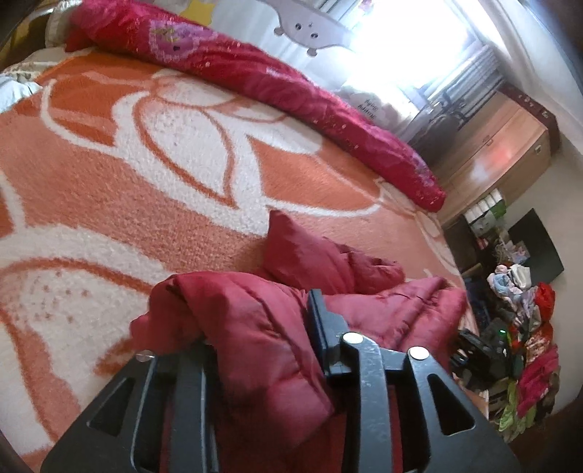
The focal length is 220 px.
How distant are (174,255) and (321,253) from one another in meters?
0.168

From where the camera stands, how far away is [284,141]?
19.68 inches

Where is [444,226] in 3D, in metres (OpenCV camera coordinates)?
(1.540, -0.109, 1.691)

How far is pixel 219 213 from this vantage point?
287 mm

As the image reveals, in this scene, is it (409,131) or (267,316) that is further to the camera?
(409,131)

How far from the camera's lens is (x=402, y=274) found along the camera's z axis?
34.4 cm

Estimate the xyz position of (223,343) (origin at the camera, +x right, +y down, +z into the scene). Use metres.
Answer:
(-0.021, 0.039, 0.076)

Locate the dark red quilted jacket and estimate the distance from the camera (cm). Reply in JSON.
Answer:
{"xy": [255, 349], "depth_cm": 7.5}

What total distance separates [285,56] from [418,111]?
2.958 ft

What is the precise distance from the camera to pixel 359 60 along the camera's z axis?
913 millimetres

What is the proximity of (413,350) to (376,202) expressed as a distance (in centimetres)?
59.4

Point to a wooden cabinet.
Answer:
[503, 153]

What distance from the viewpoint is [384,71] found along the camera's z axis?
0.930 metres

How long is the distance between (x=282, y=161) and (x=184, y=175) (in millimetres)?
222

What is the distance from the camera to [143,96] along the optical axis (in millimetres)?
328

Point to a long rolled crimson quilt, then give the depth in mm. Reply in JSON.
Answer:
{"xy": [292, 87], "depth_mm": 573}

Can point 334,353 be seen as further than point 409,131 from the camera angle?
No

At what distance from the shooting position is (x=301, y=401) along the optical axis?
0.064 meters

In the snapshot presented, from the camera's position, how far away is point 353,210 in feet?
1.602

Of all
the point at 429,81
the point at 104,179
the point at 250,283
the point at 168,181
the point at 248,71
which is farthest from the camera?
the point at 429,81

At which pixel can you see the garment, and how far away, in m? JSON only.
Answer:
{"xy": [292, 251], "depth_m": 0.249}
